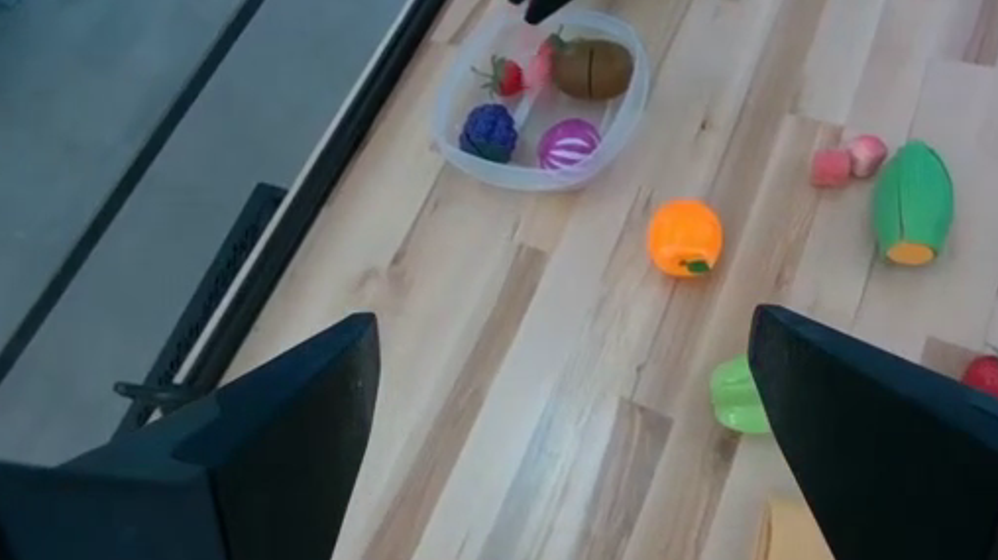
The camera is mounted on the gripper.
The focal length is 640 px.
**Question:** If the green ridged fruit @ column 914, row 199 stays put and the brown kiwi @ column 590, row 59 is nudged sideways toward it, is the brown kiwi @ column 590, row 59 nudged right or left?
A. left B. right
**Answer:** B.

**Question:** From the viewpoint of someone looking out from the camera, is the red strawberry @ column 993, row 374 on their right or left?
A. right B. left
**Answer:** A.

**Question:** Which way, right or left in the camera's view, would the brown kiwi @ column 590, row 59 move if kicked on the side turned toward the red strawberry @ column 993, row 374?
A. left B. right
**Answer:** A.

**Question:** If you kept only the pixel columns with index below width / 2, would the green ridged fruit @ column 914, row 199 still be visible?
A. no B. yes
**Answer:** A.

